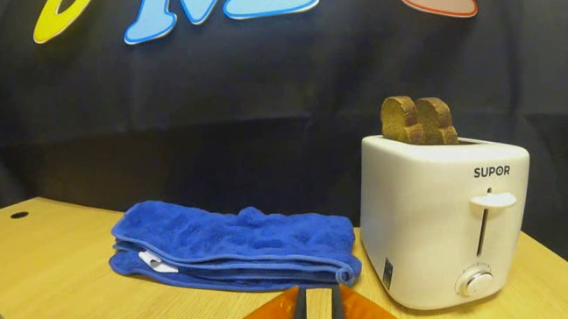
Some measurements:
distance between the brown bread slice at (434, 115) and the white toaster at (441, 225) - 14.1 centimeters
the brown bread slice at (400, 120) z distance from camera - 27.9 centimeters
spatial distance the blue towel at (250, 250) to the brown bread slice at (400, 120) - 23.2 centimeters
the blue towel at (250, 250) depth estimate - 30.2 centimeters
